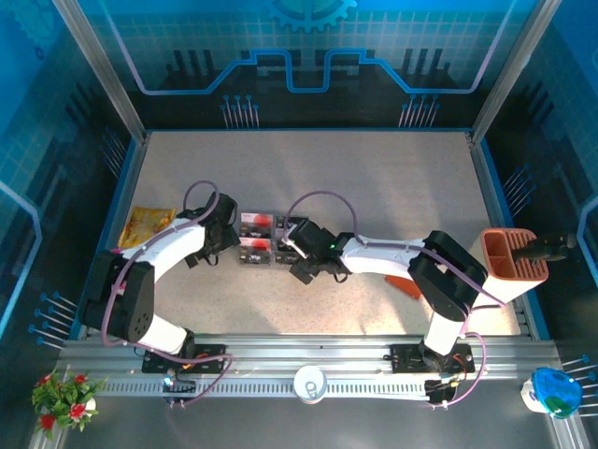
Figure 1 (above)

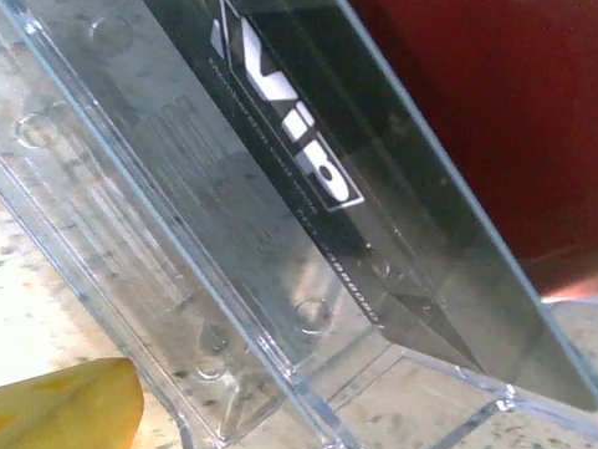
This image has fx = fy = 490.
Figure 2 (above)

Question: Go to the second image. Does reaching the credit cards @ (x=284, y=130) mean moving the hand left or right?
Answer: left

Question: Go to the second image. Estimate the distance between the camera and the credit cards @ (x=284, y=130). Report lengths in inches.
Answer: 3.1

